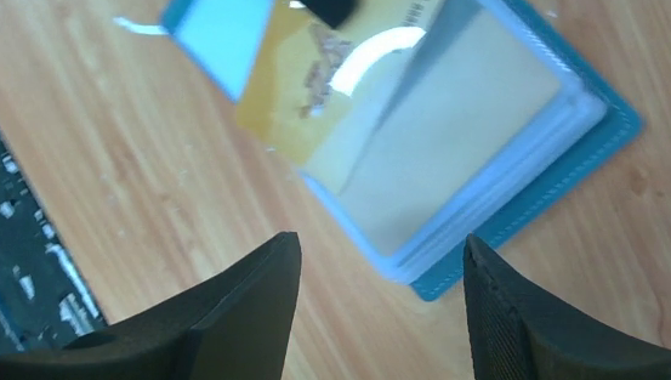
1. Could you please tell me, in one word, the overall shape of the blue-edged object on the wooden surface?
Rectangular
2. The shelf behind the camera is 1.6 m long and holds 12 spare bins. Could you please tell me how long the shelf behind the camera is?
The shelf behind the camera is 1.6 m long.
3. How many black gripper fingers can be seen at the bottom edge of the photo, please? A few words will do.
Two gripper fingers
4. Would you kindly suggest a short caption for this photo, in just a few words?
Gripper above a blue-edged object
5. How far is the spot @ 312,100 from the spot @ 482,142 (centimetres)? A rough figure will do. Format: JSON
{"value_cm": 6}
